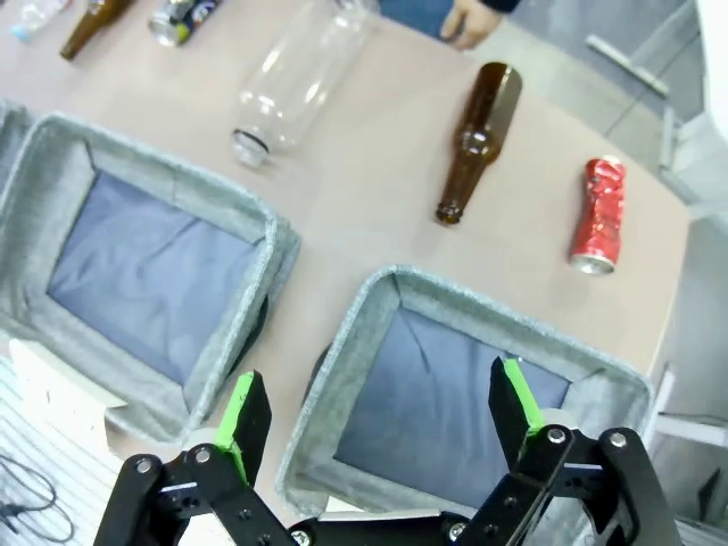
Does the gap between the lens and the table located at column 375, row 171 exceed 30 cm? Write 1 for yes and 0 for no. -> 1
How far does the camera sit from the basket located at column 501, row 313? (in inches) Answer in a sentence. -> From the viewpoint of this photo, the basket located at column 501, row 313 is 11.9 in away.
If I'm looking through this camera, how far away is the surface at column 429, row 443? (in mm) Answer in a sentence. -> From the lens, the surface at column 429, row 443 is about 390 mm away.
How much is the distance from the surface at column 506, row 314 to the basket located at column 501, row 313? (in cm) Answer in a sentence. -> Measured point to point, the surface at column 506, row 314 and the basket located at column 501, row 313 are 0.4 cm apart.
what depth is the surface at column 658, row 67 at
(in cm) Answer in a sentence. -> Measured from the camera, the surface at column 658, row 67 is 149.8 cm away.
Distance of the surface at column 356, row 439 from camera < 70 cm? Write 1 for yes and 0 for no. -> 1
